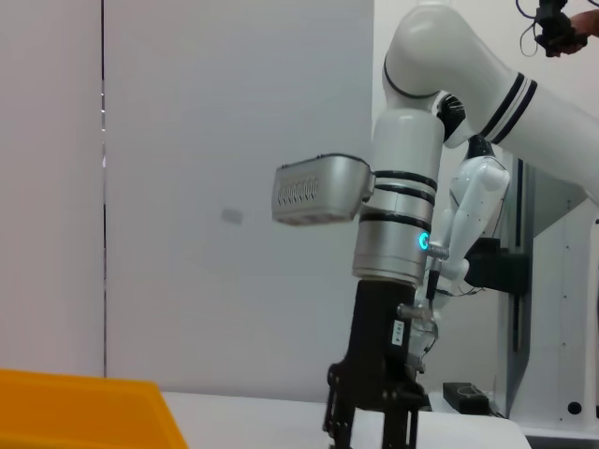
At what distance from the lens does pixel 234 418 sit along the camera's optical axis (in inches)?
29.93

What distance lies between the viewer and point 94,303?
0.853 m

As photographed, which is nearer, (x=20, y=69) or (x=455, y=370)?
(x=20, y=69)

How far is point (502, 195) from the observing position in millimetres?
1812

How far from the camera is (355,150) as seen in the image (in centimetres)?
81.8

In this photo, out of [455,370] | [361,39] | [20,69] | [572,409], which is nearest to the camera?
[20,69]

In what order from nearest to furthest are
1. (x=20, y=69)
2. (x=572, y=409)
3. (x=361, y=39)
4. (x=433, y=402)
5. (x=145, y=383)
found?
(x=145, y=383) < (x=20, y=69) < (x=361, y=39) < (x=572, y=409) < (x=433, y=402)

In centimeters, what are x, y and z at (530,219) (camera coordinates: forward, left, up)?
(193.8, -79.9, 2.6)

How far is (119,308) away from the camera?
34.51 inches

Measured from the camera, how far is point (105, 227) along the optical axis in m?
0.871

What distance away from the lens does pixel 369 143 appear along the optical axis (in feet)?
2.671

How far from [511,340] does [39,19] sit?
1.823 meters

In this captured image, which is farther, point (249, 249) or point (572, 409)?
point (572, 409)

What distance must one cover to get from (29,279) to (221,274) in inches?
10.29

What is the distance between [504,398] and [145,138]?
1710mm

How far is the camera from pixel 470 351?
2.533 meters

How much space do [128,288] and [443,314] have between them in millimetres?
1937

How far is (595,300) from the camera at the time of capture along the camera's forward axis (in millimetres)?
1938

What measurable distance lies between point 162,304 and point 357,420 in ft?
1.095

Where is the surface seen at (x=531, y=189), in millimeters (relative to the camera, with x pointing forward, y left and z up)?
(1927, -798, 126)

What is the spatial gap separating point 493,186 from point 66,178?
1379 mm

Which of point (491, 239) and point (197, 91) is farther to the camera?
point (491, 239)

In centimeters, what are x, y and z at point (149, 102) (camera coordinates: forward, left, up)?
(85.1, 21.3, 18.5)
